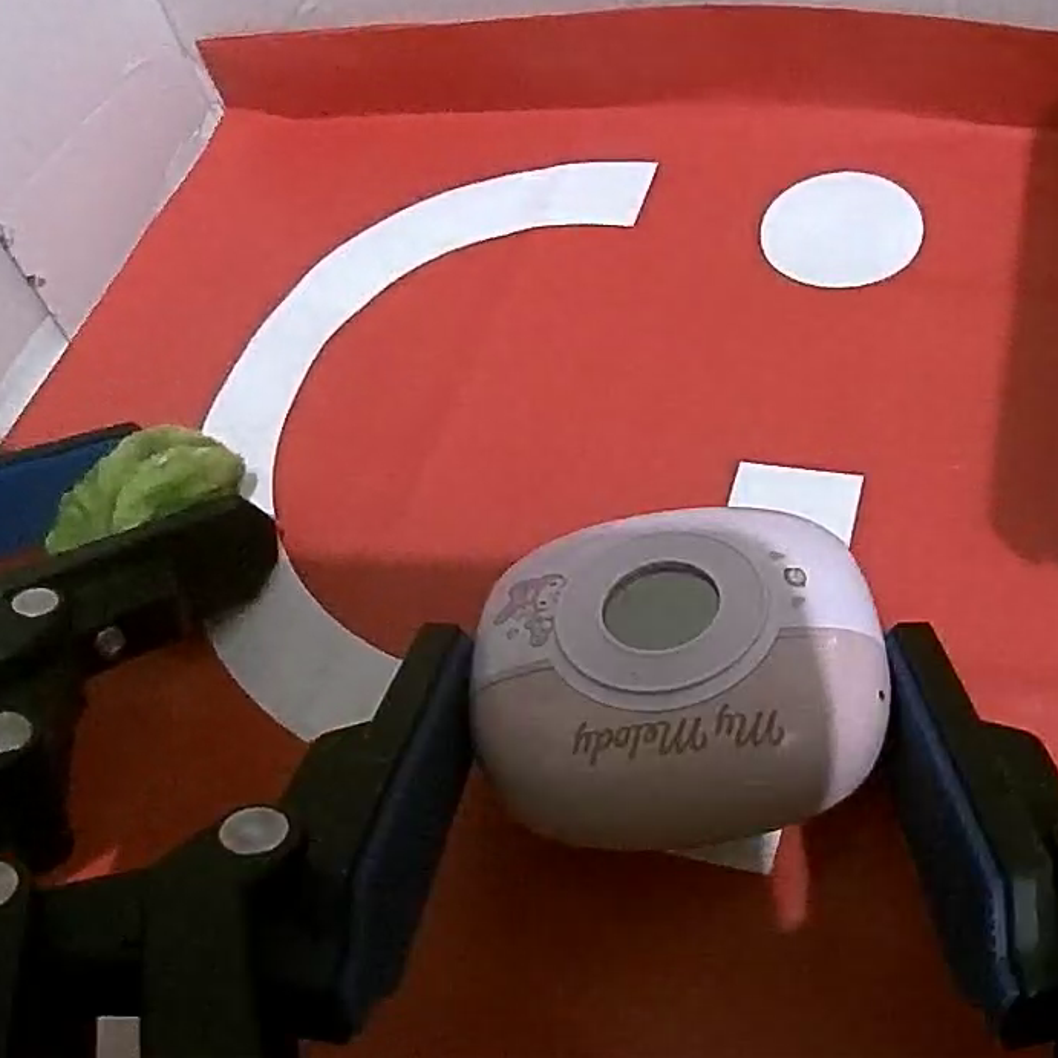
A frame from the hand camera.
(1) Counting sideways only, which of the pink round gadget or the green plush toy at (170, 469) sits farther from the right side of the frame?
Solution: the green plush toy
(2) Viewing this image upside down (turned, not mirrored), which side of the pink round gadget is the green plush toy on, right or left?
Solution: right
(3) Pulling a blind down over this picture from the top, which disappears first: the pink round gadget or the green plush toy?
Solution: the green plush toy
